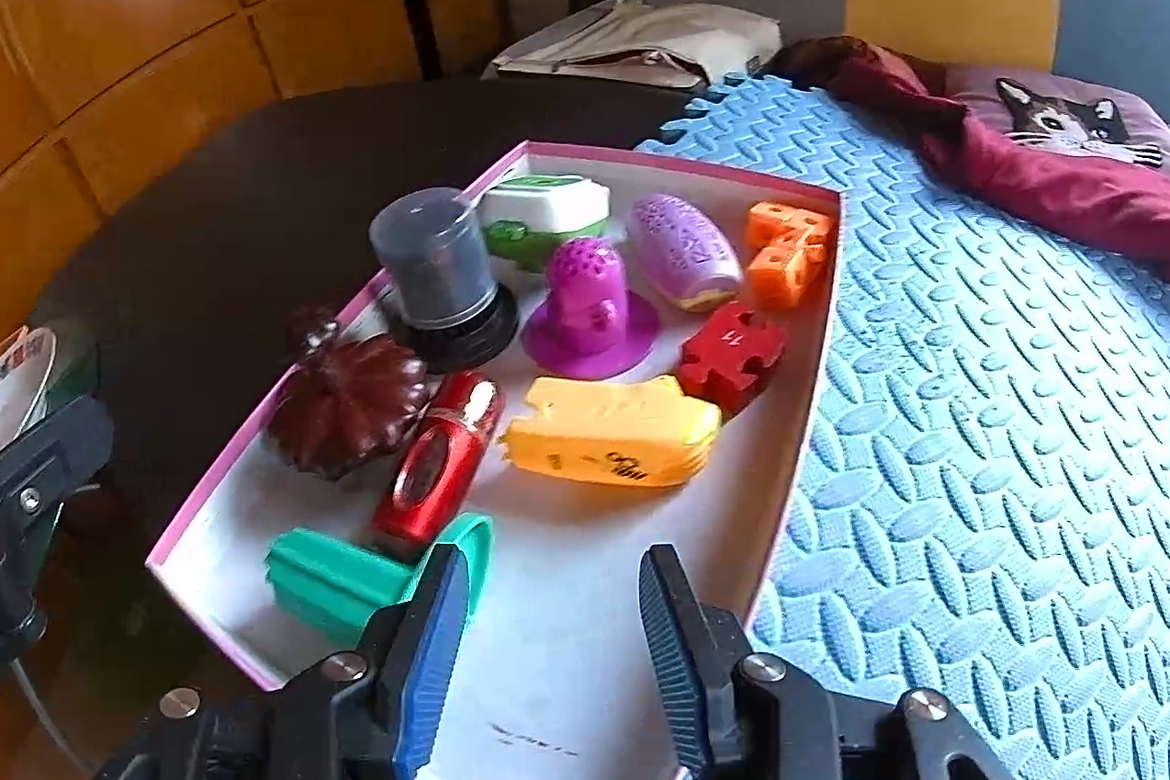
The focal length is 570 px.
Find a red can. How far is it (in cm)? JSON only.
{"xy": [439, 462], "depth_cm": 18.4}
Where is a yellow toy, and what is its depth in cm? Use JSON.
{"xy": [648, 436], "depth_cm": 17.5}
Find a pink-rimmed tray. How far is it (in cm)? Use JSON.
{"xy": [552, 756], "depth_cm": 14.1}
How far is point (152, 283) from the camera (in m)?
0.418
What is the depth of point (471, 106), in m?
0.495
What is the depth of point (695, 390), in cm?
20.2
